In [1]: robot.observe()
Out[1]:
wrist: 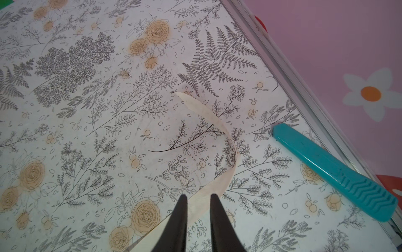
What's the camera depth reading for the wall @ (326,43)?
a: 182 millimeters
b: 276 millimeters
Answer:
a
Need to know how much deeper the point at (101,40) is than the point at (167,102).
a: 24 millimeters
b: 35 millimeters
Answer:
b
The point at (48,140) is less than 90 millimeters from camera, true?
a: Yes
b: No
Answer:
b
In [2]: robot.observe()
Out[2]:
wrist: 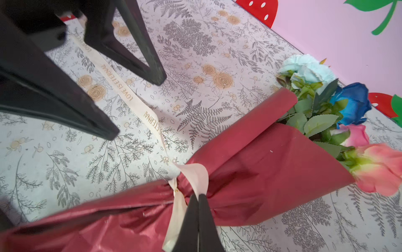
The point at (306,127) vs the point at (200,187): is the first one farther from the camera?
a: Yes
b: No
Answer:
a
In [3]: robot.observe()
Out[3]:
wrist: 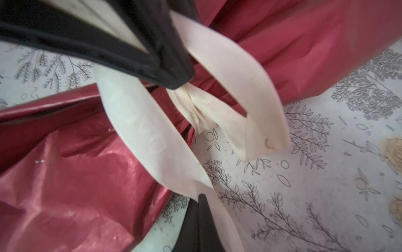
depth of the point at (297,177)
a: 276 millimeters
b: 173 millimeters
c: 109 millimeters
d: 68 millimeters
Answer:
c
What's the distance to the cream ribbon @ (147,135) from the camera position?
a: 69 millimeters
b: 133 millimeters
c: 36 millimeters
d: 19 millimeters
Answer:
a
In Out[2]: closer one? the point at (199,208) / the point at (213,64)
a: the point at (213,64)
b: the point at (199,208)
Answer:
b
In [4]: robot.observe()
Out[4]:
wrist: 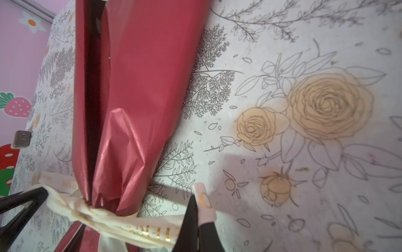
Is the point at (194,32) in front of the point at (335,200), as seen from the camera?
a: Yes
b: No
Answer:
b
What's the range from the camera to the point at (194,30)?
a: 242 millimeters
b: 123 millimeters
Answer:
b
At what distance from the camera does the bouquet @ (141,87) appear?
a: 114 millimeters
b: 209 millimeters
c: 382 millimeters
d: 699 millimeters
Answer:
a
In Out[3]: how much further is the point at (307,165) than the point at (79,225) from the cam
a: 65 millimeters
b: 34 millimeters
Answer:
b
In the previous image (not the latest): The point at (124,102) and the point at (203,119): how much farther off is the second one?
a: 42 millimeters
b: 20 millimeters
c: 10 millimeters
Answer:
b
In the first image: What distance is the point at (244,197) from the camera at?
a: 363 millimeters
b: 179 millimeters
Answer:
b
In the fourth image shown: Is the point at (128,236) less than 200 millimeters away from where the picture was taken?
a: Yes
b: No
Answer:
a
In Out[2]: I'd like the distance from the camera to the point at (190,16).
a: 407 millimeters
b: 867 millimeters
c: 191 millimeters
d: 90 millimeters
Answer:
a
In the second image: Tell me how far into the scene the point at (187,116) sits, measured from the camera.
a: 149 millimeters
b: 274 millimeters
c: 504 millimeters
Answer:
b
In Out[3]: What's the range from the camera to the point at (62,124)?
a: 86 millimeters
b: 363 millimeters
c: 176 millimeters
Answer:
a
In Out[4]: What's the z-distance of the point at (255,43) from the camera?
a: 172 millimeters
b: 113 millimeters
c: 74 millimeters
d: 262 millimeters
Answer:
b
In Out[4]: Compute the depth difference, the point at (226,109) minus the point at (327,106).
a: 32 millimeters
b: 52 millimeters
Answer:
a
